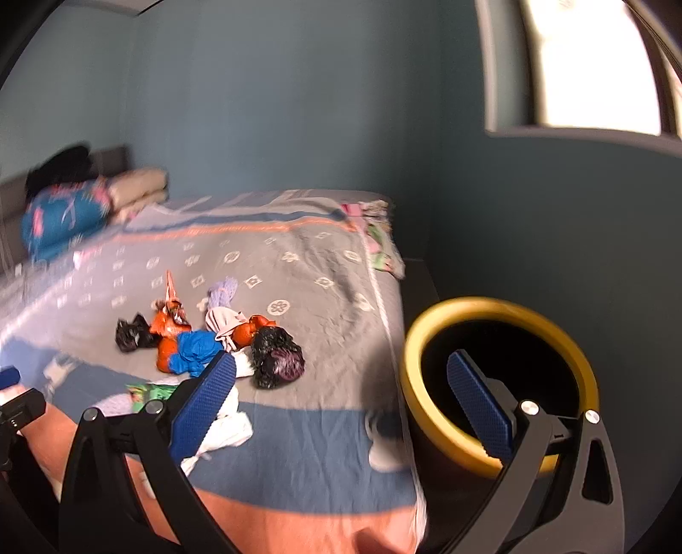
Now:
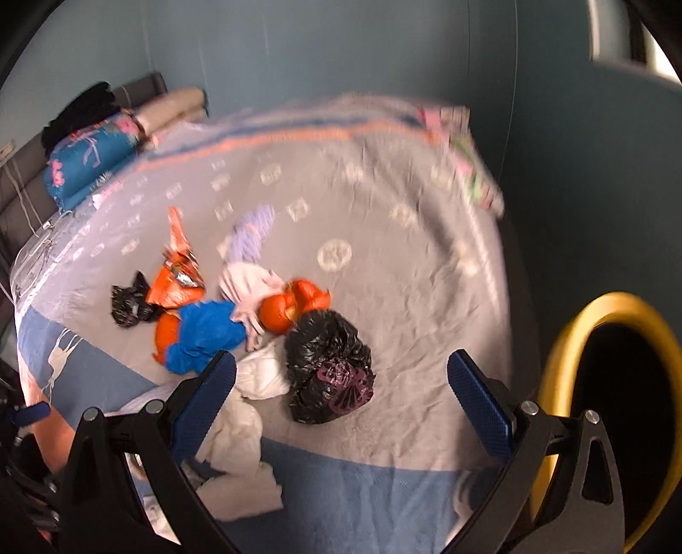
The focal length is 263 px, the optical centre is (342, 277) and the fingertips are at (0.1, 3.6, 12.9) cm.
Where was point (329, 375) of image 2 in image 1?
[277, 354]
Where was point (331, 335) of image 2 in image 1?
[278, 335]
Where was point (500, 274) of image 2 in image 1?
[393, 312]
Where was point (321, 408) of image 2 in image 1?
[274, 375]
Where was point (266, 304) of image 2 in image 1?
[237, 330]
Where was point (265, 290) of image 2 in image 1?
[236, 322]
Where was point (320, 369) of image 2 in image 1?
[272, 351]
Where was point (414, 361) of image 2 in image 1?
[329, 356]
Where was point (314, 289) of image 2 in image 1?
[267, 321]
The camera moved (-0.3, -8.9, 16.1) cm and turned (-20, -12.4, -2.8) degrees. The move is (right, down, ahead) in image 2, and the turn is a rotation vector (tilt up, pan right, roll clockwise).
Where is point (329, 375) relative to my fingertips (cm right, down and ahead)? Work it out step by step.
Match in image 1: (277, 354)
Lens distortion: small
Without the rotation = (277, 354) rotated by (20, 12.4, 2.8) degrees = (336, 257)
Shift in y = 257 - 375 = -118 px
Pixels from centre = 257 - 277 = -20 px
Depth = (focal length * move down - pixels from centre * move ahead) / shift = (263 * (-8.9) - (-20) * 16.1) / (-118) = (-2340.7 - (-322)) / (-118) = -2018.7 / (-118) = 17.1 cm
Right of the camera ≈ -0.9 cm
Down from the camera ≈ 6.8 cm
From the fingertips = (right, down, depth) - fingertips = (-0.9, 6.8, 17.1) - (0.1, 3.6, 12.9) = (-1.0, 3.2, 4.2) cm
Would the fingertips close on that exact spot? no
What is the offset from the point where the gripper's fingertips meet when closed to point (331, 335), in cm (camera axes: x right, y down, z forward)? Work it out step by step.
Match in image 1: (278, 335)
Lens distortion: small
Without the rotation = (278, 335) rotated by (20, 12.4, 2.8) degrees = (337, 240)
Shift in y = 240 - 335 = -95 px
Pixels from centre = 240 - 277 = -37 px
Depth = (focal length * move down - pixels from centre * move ahead) / shift = (263 * (-8.9) - (-37) * 16.1) / (-95) = (-2340.7 - (-595.7)) / (-95) = -1745 / (-95) = 18.4 cm
Right of the camera = (x - centre x) * depth / focal length = (331 - 342) * 18.4 / 263 = -0.8 cm
Down from the camera = (y - centre y) * depth / focal length = (335 - 277) * 18.4 / 263 = 4.1 cm
From the fingertips = (right, down, depth) - fingertips = (-0.8, 4.1, 18.4) - (0.1, 3.6, 12.9) = (-0.9, 0.5, 5.5) cm
Would the fingertips close on that exact spot? no
